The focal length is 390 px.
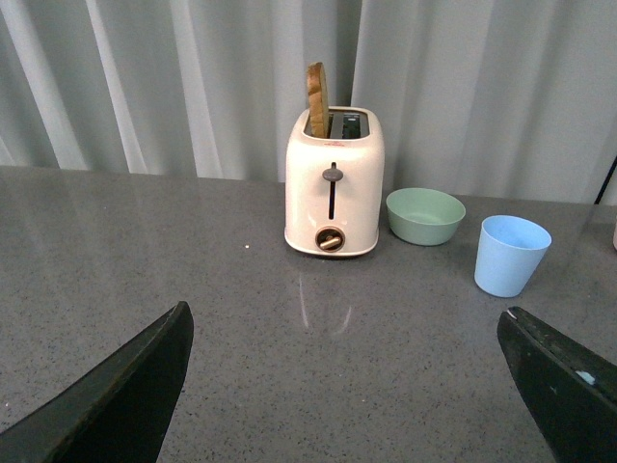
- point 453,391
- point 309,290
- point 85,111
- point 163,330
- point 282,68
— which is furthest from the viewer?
point 85,111

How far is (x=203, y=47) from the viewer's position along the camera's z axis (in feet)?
2.067

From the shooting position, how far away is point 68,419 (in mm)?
61

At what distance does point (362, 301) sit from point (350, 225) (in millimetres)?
98

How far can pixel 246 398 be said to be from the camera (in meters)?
0.353

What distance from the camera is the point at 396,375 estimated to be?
375mm

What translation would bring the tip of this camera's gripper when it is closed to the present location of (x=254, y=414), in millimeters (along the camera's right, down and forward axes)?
(-56, 135, 237)

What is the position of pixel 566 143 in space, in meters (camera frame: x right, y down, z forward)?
(0.450, -0.163, 0.664)

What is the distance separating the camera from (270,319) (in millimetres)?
441

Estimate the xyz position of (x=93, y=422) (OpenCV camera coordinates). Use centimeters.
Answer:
(-3.5, 3.0, 6.2)

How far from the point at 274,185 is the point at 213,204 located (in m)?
0.138

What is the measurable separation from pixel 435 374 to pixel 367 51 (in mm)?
487

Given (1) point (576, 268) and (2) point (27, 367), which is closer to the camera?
(2) point (27, 367)

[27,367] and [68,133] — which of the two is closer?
[27,367]

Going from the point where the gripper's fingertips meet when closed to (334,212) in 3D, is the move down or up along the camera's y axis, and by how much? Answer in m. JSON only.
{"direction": "up", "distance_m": 0.052}

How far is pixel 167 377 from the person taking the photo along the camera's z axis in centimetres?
8.6

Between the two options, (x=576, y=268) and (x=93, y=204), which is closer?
(x=576, y=268)

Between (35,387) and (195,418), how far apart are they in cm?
16.3

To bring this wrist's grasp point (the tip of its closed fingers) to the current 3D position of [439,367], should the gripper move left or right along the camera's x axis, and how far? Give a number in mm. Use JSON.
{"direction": "right", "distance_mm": 123}

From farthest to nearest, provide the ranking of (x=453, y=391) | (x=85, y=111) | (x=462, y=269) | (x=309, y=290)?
1. (x=85, y=111)
2. (x=462, y=269)
3. (x=309, y=290)
4. (x=453, y=391)

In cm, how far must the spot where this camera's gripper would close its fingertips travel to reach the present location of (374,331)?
34.2

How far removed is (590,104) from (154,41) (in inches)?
29.26

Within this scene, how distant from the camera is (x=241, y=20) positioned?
63.8 centimetres

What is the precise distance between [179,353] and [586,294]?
1.816 ft

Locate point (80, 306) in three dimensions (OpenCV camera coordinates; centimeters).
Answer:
(-27.5, 8.4, 46.1)

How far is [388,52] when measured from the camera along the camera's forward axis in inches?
24.37

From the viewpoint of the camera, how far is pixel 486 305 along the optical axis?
0.467m
